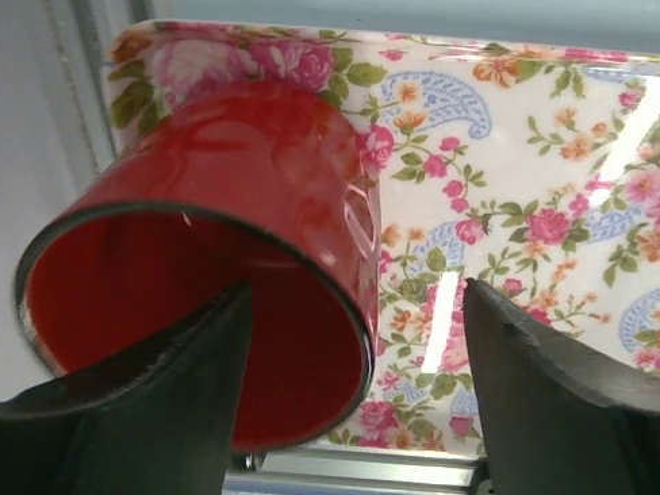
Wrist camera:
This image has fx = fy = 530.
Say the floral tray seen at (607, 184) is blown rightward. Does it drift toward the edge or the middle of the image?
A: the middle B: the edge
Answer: B
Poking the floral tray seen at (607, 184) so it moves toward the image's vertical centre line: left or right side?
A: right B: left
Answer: A
